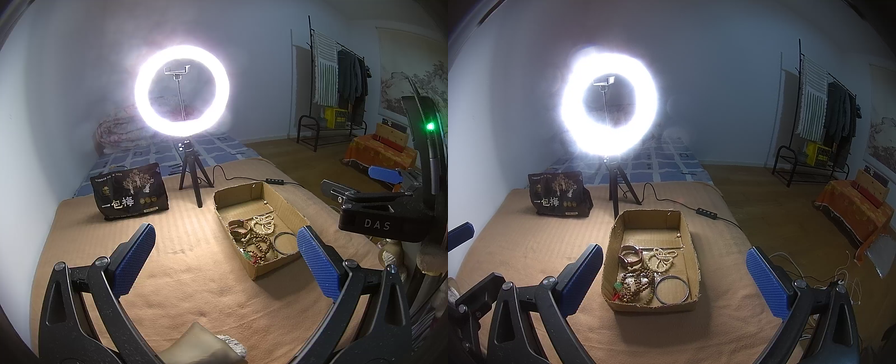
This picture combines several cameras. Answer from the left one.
[request] The tripod seen at (190, 163) — depth (centimetres)? Number only.
[reply] 52.4
[request] The shallow cardboard box seen at (291, 208) — depth (centimetres)? Number only.
[reply] 41.9
[request] The black snack bag seen at (130, 192) — depth (centimetres)? Number only.
[reply] 47.1
[request] The surface at (339, 70) — depth (centimetres)? Number only.
[reply] 156.4
[request] The surface at (123, 292) — depth (centimetres)? Number only.
[reply] 5.9
[request] The surface at (132, 112) — depth (centimetres)? Number only.
[reply] 102.9
[request] closest to cam between the surface at (285, 141) and the surface at (191, 227)?
[reply] surface at (191, 227)
[request] Does the surface at (309, 136) lie beyond 200 cm of the camera? True or false?
[reply] true
